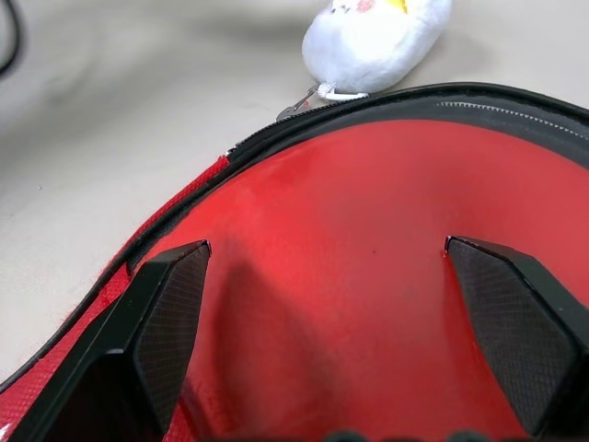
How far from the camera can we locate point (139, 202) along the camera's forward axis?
162 mm

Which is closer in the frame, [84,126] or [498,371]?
[498,371]

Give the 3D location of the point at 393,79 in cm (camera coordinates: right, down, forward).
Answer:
(4.8, -6.6, 16.9)

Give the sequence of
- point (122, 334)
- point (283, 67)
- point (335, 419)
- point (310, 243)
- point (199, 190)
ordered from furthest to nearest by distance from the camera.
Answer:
1. point (283, 67)
2. point (199, 190)
3. point (310, 243)
4. point (335, 419)
5. point (122, 334)

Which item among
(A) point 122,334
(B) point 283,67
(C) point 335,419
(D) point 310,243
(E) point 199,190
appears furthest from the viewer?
(B) point 283,67

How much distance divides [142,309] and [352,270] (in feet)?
0.198

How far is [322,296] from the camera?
0.103 m

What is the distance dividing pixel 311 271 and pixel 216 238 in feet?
0.110

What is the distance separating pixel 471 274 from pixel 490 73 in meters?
0.128

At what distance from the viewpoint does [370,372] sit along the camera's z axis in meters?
0.091

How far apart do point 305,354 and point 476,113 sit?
0.115 meters

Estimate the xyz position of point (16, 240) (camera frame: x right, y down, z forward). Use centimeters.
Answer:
(-12.4, 0.9, 16.1)

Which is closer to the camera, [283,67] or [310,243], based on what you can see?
[310,243]

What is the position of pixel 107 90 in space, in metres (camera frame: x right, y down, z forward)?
(-0.109, -0.078, 0.214)

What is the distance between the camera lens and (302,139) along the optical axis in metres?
0.153

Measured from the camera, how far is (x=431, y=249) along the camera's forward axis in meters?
0.105

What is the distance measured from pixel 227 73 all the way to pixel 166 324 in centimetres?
16.9

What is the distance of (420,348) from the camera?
0.092 meters

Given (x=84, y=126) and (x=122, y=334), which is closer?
(x=122, y=334)

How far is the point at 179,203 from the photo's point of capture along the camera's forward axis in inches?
5.68

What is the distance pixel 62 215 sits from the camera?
0.166 metres

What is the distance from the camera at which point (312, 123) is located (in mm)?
155
